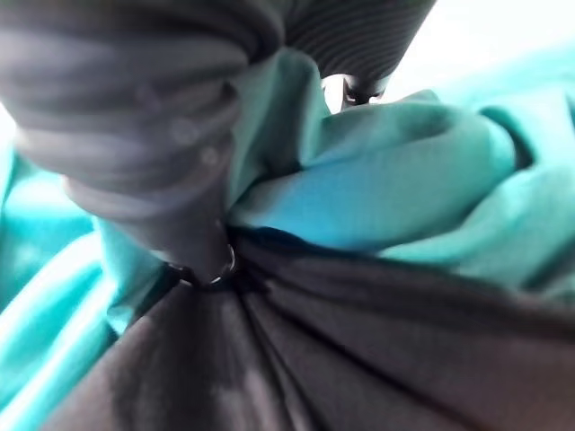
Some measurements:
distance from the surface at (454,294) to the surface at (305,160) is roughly 53 mm
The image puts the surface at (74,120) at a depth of 46 mm.
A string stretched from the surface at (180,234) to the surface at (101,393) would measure 38 mm.
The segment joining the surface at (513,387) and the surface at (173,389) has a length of 76 mm.
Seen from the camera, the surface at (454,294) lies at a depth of 75 mm.
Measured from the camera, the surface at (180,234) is 69 mm away.
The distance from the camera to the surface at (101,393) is 62 mm.
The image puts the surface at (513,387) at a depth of 63 mm.
